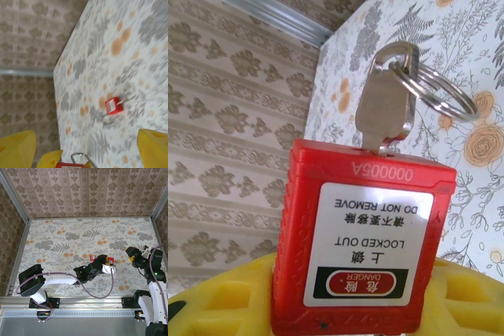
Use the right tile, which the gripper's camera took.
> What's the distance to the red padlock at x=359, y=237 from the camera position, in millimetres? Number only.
62
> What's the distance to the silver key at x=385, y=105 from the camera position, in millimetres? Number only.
69
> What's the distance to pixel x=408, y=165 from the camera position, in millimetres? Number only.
61
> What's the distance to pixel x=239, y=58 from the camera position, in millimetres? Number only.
634
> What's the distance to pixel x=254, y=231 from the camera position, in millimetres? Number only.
612
